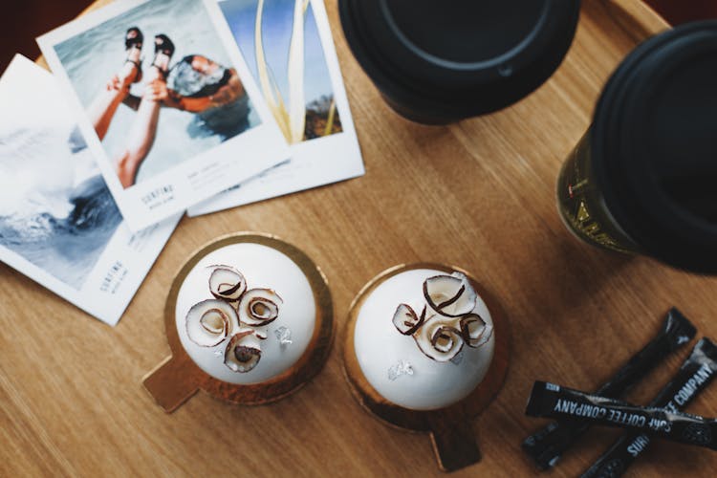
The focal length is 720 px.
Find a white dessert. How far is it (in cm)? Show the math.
Location: (424, 342)
Edge pixels: (400, 272), (448, 405)
Apparent span = sqrt((448 - 400)^2 + (405 - 272)^2) = 141 px
Real span ≈ 6.4 cm
Depth = focal length * real span / apparent span = 720 * 6.4 / 141 = 32.7 cm
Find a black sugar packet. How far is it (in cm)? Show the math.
Location: (615, 387)
Edge pixels: (532, 458), (687, 320)
Apparent span = sqrt((687 - 532)^2 + (458 - 320)^2) = 208 px
Real span ≈ 11.4 cm
Depth = focal length * real span / apparent span = 720 * 11.4 / 208 = 39.5 cm
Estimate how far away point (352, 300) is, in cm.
40.3
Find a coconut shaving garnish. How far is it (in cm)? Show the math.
Location: (234, 318)
Edge pixels: (223, 265), (244, 372)
Apparent span = sqrt((244 - 223)^2 + (372 - 265)^2) = 109 px
Real span ≈ 4.7 cm
Depth = focal length * real span / apparent span = 720 * 4.7 / 109 = 31.0 cm
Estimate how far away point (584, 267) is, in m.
0.41
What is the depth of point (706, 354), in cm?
39.9
